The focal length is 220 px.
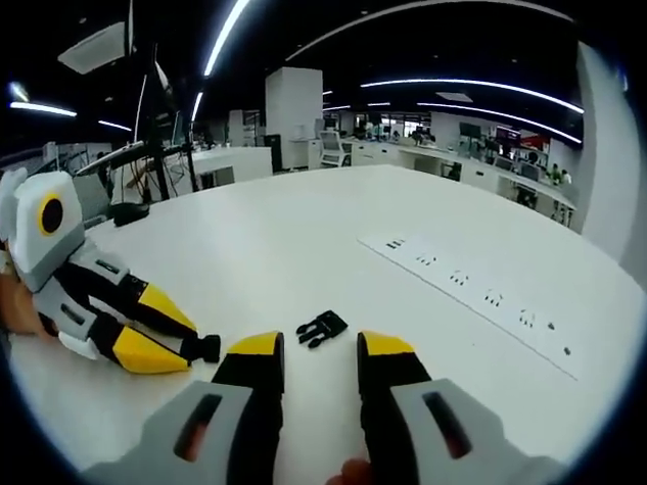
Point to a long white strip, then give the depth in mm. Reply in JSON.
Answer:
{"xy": [471, 293], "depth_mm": 159}

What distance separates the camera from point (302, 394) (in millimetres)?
97

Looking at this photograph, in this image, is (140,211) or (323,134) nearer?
(140,211)

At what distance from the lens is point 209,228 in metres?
0.289

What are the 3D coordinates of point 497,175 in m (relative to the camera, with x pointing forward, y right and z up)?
(1.377, 1.540, 0.600)

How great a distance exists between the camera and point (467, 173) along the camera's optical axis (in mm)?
1615

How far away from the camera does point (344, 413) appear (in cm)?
8.7

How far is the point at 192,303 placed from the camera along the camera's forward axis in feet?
0.510

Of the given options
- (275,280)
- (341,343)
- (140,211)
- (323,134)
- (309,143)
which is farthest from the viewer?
(309,143)

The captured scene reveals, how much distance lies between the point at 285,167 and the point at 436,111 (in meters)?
4.038

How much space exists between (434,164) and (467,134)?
253.4 cm

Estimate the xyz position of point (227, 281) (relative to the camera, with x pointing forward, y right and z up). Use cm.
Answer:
(18.4, -8.9, -3.6)

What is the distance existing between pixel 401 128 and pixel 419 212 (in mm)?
5386

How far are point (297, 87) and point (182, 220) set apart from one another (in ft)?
15.746

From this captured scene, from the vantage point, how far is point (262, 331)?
13.7cm

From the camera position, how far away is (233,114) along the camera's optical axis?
14.928ft

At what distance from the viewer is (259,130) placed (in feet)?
15.582

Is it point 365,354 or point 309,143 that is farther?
point 309,143
